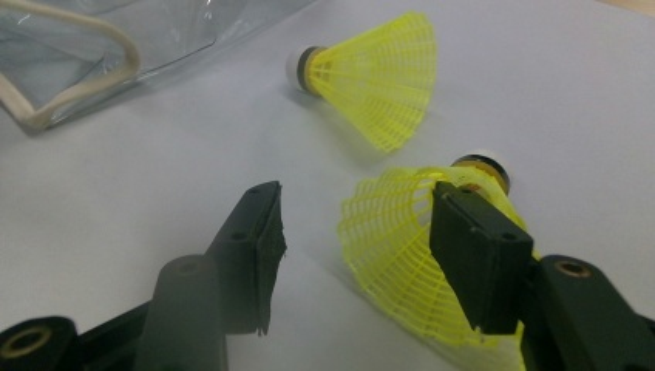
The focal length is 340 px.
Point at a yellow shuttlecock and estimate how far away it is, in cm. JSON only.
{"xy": [371, 73], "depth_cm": 18.1}
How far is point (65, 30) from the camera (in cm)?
24.0
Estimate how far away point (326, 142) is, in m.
0.179
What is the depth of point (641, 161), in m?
0.170
